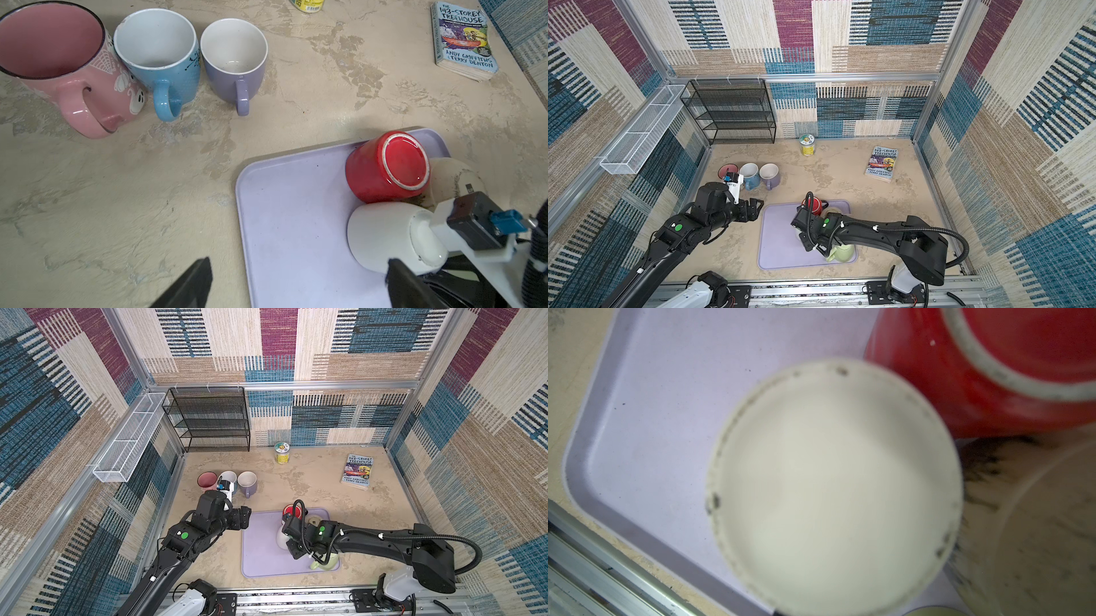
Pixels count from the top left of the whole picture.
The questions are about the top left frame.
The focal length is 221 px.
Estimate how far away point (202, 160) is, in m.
0.310
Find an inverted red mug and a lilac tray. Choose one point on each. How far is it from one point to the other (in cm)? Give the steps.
Inverted red mug: at (385, 168), depth ≈ 27.3 cm
Lilac tray: at (296, 241), depth ≈ 29.7 cm
Offset in the image plane ≈ 14.6 cm
Depth offset = 29.7 − 27.3 = 2.4 cm
Straight-line distance = √(offset in the image plane² + depth offset²) = √(14.6² + 2.4²) = 14.8 cm
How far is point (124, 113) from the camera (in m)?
0.280
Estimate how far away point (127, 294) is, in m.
0.239
